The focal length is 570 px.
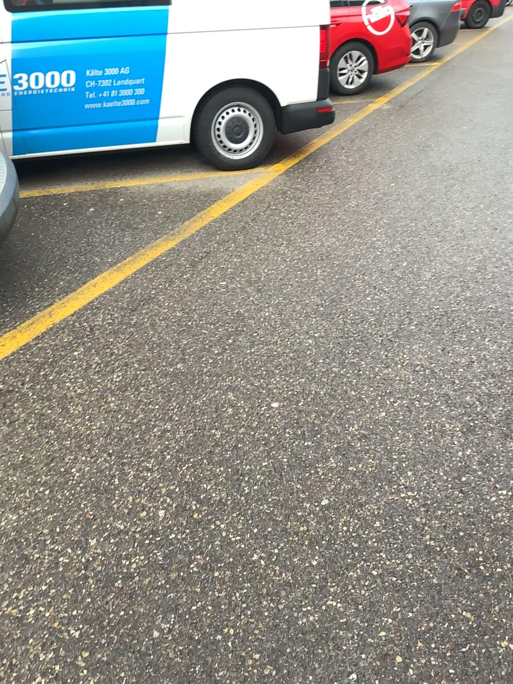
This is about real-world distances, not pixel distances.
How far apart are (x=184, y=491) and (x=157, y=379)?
0.64 meters

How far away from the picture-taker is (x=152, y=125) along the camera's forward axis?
14.3 feet

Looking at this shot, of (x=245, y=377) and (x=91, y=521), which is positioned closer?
(x=91, y=521)

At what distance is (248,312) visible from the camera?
287 cm

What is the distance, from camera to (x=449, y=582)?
160cm

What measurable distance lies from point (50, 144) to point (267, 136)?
1.72m

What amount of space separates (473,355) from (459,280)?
73 cm

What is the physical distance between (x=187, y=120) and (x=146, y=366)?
8.71 feet

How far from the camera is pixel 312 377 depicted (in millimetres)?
2412

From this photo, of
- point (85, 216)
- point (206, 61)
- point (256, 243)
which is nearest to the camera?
point (256, 243)

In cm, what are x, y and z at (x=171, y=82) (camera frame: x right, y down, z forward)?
(-63, -189, 426)

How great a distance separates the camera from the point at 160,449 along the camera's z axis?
6.75 feet

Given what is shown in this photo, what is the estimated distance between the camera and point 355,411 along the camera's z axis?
7.29ft

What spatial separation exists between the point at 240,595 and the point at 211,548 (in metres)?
0.18

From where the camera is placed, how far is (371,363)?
2486 mm

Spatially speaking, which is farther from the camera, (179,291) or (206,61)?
(206,61)

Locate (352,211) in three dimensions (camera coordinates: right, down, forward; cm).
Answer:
(68, -87, 399)

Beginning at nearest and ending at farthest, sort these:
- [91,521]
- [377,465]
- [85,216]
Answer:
[91,521] → [377,465] → [85,216]

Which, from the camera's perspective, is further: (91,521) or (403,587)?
(91,521)

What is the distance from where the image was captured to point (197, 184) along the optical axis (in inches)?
178

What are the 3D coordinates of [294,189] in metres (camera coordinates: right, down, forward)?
(0.30, -1.12, 4.38)

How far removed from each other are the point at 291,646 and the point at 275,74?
4.21 metres

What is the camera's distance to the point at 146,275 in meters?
3.24
